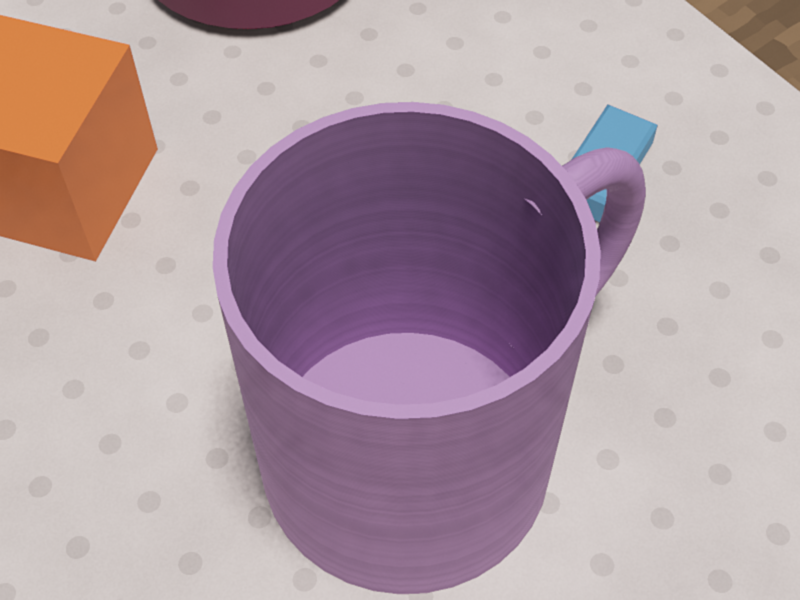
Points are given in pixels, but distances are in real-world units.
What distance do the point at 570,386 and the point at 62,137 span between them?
164mm

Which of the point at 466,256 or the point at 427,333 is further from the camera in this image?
the point at 427,333

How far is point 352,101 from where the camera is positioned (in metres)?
0.402

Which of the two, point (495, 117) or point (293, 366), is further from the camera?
point (495, 117)

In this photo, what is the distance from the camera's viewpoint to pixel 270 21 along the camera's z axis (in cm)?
41.1

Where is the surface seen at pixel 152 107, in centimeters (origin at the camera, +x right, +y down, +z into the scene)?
(-8.5, -6.6, 40.1)

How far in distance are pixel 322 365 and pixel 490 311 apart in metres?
0.053

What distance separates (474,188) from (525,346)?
2.14 inches

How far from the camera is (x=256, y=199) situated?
0.853ft

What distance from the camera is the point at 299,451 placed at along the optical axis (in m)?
0.252

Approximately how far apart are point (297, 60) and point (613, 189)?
165 mm

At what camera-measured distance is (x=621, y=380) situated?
342mm

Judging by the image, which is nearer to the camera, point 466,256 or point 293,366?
point 466,256

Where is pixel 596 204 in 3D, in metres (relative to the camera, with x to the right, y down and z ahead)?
(0.061, -0.030, 0.366)

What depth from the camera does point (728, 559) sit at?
0.312 metres

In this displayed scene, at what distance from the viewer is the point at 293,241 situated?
28.7 cm

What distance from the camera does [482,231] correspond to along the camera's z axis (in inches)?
11.61

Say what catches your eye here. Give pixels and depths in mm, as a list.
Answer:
- mug (413, 312): 337 mm
